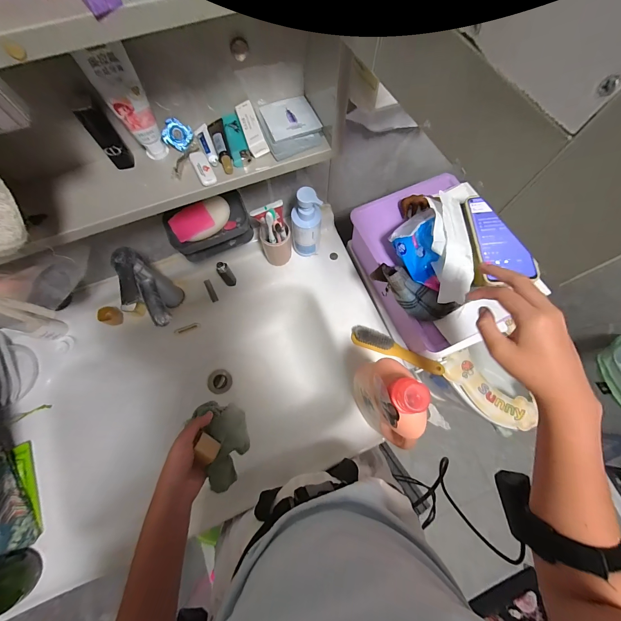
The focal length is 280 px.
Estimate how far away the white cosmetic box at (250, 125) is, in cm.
35.3
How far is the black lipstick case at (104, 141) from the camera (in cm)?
31.9
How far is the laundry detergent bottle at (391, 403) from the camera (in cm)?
44.2
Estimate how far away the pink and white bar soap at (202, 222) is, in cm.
44.4
